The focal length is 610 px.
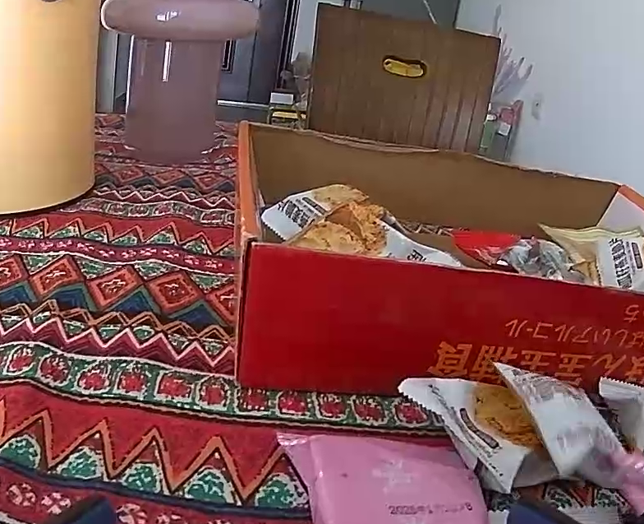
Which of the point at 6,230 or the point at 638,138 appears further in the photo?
the point at 638,138

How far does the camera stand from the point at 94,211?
425 millimetres

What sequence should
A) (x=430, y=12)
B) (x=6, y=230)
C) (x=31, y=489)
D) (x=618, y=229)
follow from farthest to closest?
(x=430, y=12) → (x=618, y=229) → (x=6, y=230) → (x=31, y=489)

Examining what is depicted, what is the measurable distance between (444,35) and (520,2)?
120.3 centimetres

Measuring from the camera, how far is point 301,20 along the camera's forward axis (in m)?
4.471

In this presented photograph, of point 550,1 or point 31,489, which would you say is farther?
point 550,1

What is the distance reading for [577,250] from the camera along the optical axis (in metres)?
0.416

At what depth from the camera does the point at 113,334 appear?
0.946 feet

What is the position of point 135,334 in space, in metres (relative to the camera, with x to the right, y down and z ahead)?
(-0.091, 0.034, 0.289)

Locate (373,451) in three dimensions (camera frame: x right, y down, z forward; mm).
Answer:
(18, 67, 211)

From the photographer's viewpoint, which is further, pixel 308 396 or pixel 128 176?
pixel 128 176

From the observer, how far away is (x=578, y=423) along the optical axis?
0.228 m

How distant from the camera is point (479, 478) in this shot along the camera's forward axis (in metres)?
0.213

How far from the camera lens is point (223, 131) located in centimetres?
68.8

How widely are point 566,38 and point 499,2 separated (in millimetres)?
726

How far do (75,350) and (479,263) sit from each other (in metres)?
0.261

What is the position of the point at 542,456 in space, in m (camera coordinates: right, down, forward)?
(0.090, 0.077, 0.229)

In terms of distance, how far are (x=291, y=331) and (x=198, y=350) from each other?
6.0 centimetres

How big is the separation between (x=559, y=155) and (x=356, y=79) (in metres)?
0.867

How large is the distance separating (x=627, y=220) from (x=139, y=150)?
0.442 metres

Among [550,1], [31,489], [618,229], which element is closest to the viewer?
[31,489]

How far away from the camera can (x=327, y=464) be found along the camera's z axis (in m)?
0.201

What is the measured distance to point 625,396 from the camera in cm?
27.5
